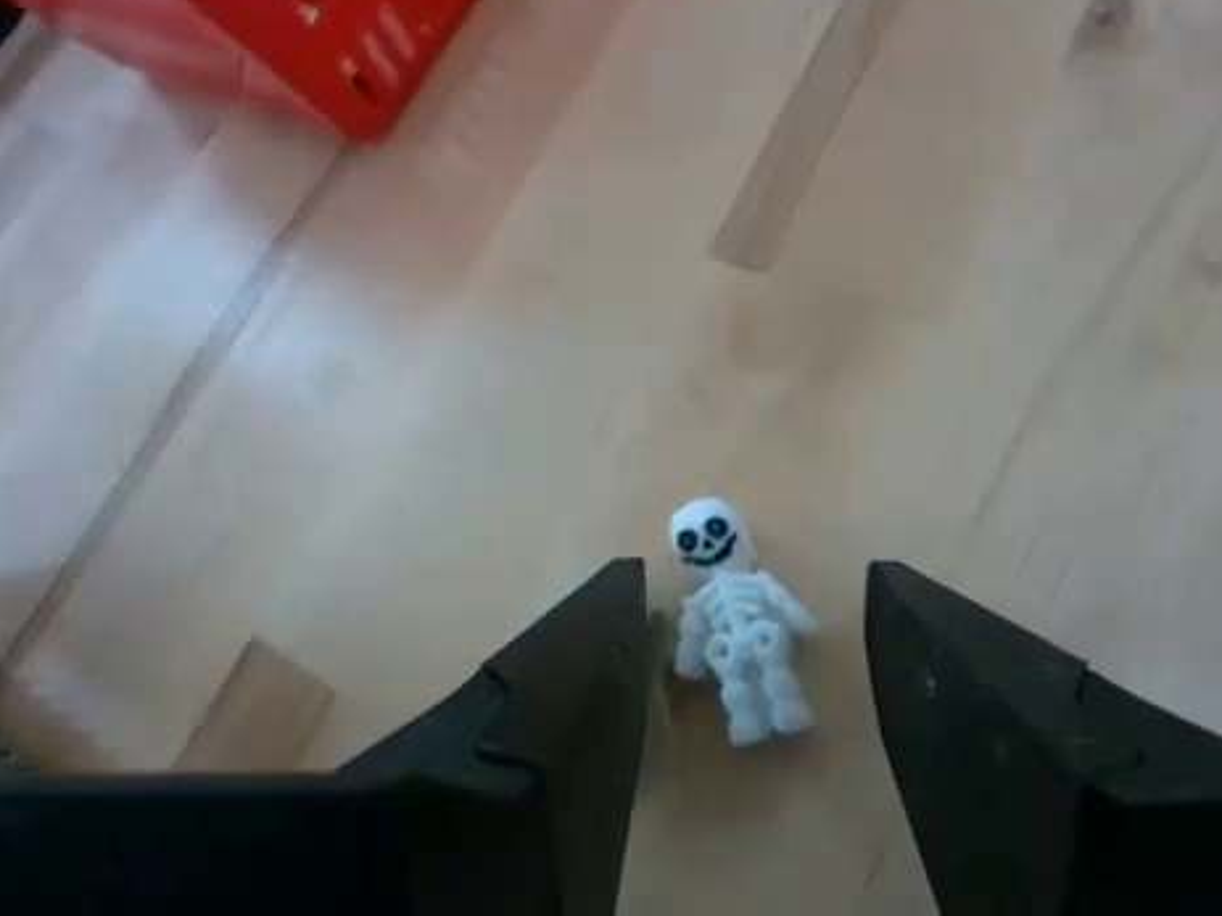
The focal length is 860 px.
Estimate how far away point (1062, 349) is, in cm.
13.1
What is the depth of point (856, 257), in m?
0.146
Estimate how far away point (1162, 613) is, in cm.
11.5
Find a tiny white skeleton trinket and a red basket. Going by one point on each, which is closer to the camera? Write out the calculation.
Tiny white skeleton trinket: at (745, 621), depth ≈ 11.8 cm
Red basket: at (312, 40), depth ≈ 15.8 cm
Comparison: 11.8 < 15.8
Closer: tiny white skeleton trinket
